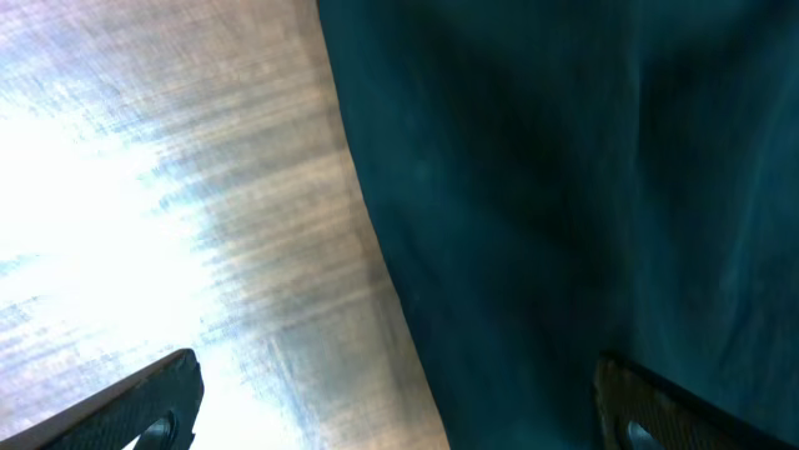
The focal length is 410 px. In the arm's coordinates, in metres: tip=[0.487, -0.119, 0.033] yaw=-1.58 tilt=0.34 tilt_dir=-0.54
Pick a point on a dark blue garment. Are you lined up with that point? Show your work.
Dark blue garment: at (572, 129)
Where the gripper would land: (375, 305)
Offset right in the image ~ 0.067 m
Offset up in the image ~ 0.059 m
Image right, in the arm's axes = (cos(yaw), sin(yaw)) = (cos(-1.58), sin(-1.58)) = (-0.009, -1.000)
Image up, in the arm's axes = (-sin(yaw), cos(yaw)) = (1.000, -0.009)
Move = offset right * image right + offset up * image up = 0.067 * (-0.009, -1.000) + 0.059 * (1.000, -0.009) = (0.058, -0.068) m
Goal = tip + move = (0.487, -0.119) + (0.058, -0.068) = (0.545, -0.187) m
Length of the move = sqrt(0.058**2 + (-0.068)**2) = 0.089 m
Lined up (within 0.02 m)? 0.089 >= 0.02, so no
